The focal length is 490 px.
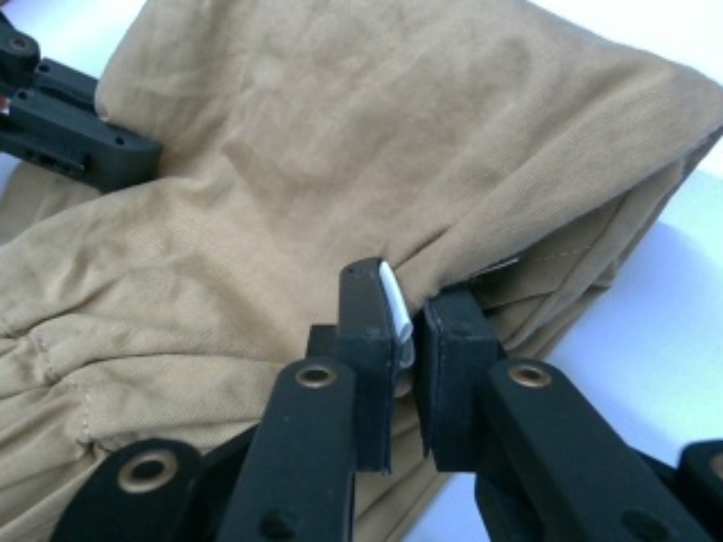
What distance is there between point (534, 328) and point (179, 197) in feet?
0.403

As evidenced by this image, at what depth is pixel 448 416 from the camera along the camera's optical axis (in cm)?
7.4

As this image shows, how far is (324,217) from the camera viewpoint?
0.147 m

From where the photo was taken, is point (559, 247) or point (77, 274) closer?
point (559, 247)

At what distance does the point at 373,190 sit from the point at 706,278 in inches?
3.44

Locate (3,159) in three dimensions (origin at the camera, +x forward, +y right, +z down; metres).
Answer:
(0.204, -0.152, -0.047)

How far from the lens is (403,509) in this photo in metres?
0.099

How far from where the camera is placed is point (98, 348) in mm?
144

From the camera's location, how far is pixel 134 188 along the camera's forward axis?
6.58 inches

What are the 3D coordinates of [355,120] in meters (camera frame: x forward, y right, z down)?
(0.144, -0.002, -0.044)

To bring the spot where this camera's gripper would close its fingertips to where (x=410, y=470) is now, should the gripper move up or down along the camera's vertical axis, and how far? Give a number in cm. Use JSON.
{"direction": "down", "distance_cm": 3.3}

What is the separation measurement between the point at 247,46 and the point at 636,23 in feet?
0.439

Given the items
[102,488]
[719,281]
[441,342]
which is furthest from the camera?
[719,281]

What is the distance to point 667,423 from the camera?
0.362 ft

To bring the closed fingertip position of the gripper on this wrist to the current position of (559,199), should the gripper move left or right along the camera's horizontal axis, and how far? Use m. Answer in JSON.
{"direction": "right", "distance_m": 0.029}

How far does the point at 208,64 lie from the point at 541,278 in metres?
0.129

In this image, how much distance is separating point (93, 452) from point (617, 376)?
13.6 cm

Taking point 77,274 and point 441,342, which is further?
point 77,274

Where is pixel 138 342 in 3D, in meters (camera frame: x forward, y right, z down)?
(0.145, -0.066, 0.021)

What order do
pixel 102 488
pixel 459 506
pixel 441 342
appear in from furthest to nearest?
pixel 459 506, pixel 441 342, pixel 102 488

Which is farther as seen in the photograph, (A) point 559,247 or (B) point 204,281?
(B) point 204,281

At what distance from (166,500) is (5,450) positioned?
0.367 feet

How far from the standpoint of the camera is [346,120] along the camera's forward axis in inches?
5.76

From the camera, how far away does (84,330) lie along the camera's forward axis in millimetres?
149

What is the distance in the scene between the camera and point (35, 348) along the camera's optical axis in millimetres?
151

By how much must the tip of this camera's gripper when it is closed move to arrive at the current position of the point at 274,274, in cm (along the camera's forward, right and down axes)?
(4.0, -3.4, -0.5)

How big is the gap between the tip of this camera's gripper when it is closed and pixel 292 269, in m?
0.047
